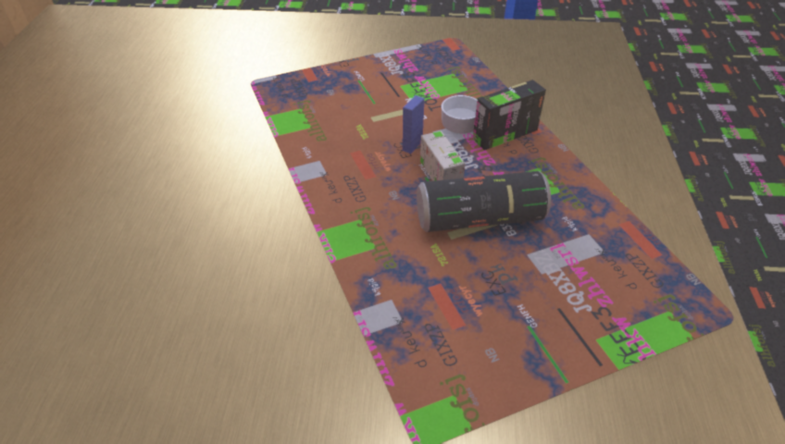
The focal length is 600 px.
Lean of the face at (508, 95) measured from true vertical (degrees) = 89°
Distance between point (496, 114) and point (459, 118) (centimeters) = 6 centimeters
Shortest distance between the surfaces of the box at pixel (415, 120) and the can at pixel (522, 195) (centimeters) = 9 centimeters
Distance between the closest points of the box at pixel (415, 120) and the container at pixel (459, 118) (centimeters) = 4 centimeters
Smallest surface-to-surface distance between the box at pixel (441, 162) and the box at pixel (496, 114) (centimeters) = 5 centimeters
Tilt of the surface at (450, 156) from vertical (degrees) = 90°
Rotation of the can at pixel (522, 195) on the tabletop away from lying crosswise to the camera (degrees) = 8°
